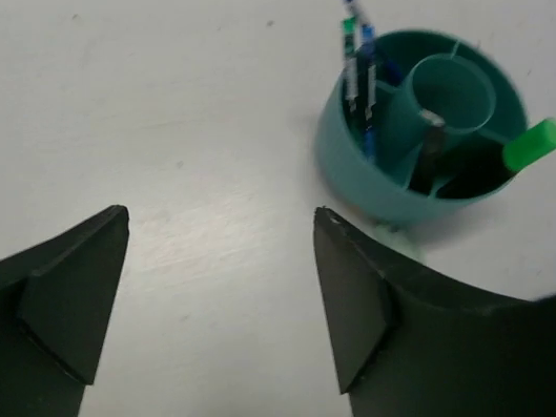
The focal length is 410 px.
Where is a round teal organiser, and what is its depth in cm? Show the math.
Pixel: (453, 81)
Endpoints: (379, 219), (464, 43)
Size in the image = √((464 − 379)² + (219 − 43)²) = 195 px
Real size ≈ 16.1 cm
Distance from the camera = focal length × real size / size in the image = 410 × 16.1 / 195 = 33.9 cm
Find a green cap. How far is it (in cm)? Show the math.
Pixel: (541, 139)
Endpoints: (525, 132), (540, 157)
Size in the image = √((540 − 525)² + (157 − 132)²) = 29 px
Real size ≈ 1.9 cm
Distance from the camera = focal length × real size / size in the image = 410 × 1.9 / 29 = 26.9 cm
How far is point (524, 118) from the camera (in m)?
0.312
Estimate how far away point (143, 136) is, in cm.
38.9
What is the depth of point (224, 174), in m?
0.381
